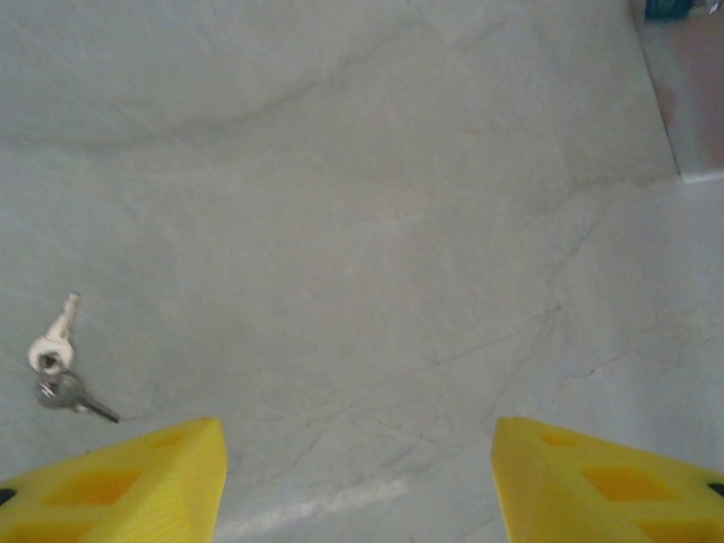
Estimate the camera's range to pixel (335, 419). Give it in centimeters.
21.1
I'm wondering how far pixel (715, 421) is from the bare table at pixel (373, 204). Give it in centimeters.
35.2
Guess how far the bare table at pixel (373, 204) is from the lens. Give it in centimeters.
22.0
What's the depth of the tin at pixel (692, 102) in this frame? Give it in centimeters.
34.6
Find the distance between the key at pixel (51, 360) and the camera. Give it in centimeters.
16.1
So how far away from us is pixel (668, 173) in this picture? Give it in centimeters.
33.2
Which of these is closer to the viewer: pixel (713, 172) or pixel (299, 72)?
pixel (299, 72)
